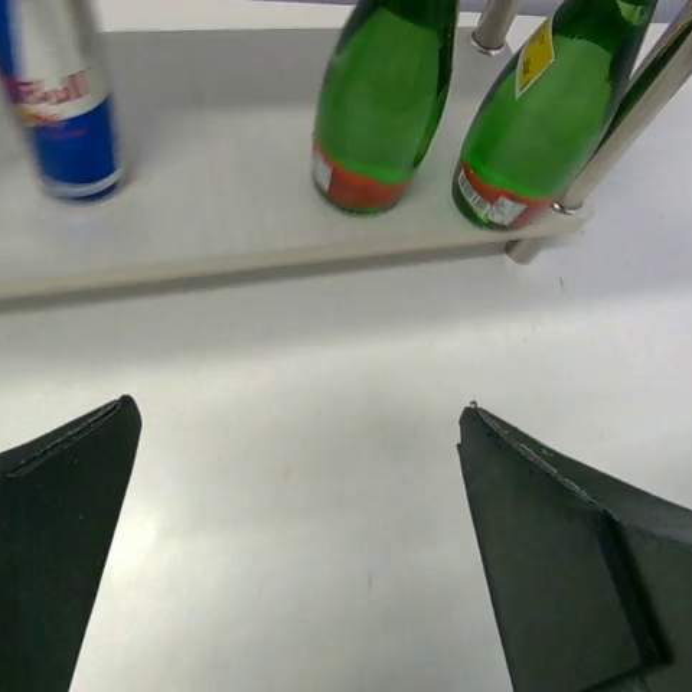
I need the approach-axis distance from the fingertips to the green bottle at [389, 68]. I need it in centimetres.
19.3 centimetres

left/right distance from the fingertips to the green bottle at [389, 68]
I need it in centimetres.
Right 3.7 centimetres

